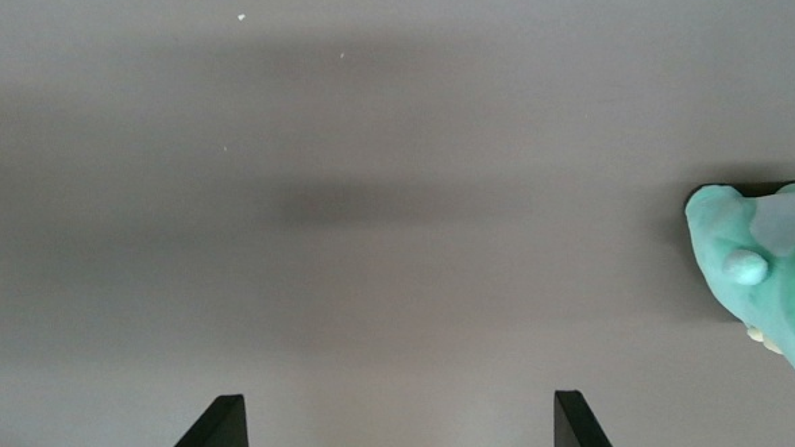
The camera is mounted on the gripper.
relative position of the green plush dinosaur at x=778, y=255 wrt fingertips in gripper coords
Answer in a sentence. Expressed in the hand's own frame, the displacement to the green plush dinosaur at x=778, y=255 is 20.8 centimeters right, 1.9 centimeters up and 13.3 centimeters forward.
